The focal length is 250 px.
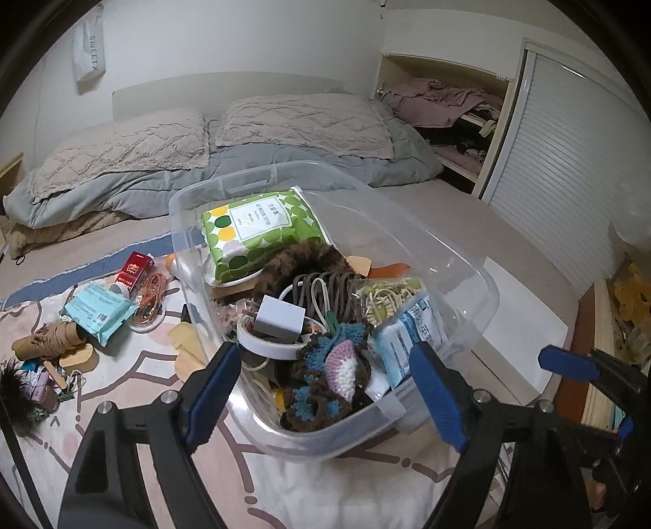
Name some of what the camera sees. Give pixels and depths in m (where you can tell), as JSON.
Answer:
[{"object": "green tissue pack", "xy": [252, 228], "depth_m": 0.315}, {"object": "white charger", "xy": [279, 320], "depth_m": 0.235}, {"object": "orange cord", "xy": [151, 299]}, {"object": "red box", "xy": [134, 271], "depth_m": 0.376}, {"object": "clear bin", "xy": [465, 264]}, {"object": "teal wipes pack", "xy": [100, 307]}]

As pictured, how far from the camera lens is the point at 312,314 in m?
0.269

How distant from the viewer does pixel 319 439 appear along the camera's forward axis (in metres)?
0.115

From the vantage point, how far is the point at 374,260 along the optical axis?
0.360 m

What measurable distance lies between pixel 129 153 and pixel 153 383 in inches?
25.72

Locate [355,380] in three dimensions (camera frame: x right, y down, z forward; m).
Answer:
(0.023, 0.075, 0.175)

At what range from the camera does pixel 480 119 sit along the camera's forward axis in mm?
758

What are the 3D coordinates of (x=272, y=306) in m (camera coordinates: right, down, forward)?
(-0.051, 0.027, 0.243)

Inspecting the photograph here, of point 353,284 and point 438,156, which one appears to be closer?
point 353,284

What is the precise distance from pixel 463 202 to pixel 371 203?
0.753 m

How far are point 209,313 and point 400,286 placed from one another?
0.601ft

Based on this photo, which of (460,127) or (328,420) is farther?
(460,127)

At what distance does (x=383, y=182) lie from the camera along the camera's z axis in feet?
2.862

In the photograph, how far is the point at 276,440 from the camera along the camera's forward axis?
0.114m

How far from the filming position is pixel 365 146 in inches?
33.10

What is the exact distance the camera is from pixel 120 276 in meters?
0.362

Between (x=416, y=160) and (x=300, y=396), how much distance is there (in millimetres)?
1038

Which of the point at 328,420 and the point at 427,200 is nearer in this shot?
the point at 328,420
